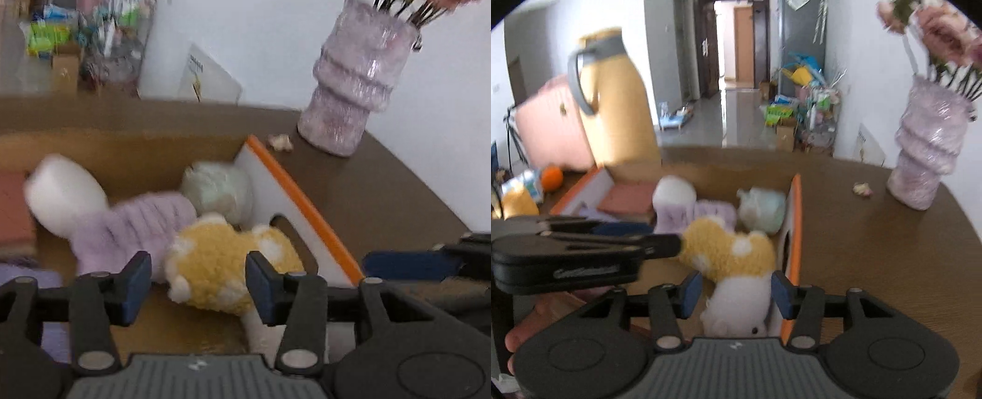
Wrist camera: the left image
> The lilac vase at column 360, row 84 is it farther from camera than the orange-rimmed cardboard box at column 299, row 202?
Yep.
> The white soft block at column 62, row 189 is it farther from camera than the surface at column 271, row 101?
Nope.
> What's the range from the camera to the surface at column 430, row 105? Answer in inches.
23.7 in.
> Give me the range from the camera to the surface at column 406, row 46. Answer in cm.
43.8 cm.
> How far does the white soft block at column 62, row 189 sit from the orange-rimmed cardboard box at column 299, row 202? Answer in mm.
184 mm.
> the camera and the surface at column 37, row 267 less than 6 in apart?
Nope.
